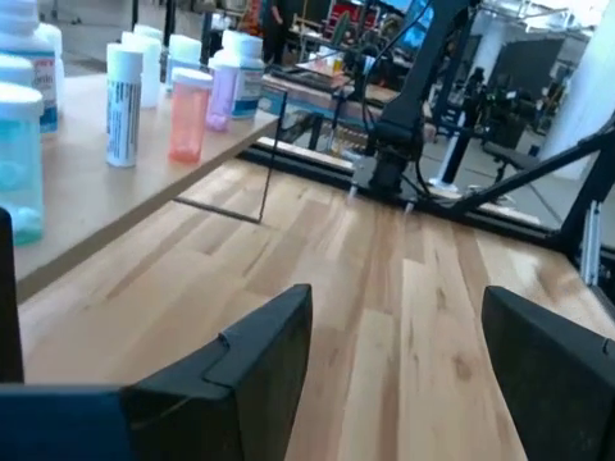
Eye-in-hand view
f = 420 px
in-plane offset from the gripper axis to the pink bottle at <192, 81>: 5.0 inches left / 2.3 inches up
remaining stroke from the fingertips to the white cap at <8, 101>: 2.3 inches
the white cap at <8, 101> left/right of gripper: Left
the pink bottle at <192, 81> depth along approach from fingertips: 7.6 inches
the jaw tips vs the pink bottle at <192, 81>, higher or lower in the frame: Lower
